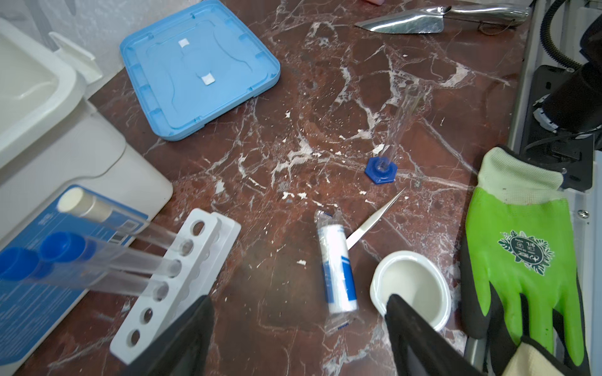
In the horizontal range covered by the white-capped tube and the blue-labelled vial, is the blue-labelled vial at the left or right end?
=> right
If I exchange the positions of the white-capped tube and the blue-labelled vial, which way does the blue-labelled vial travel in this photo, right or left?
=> left
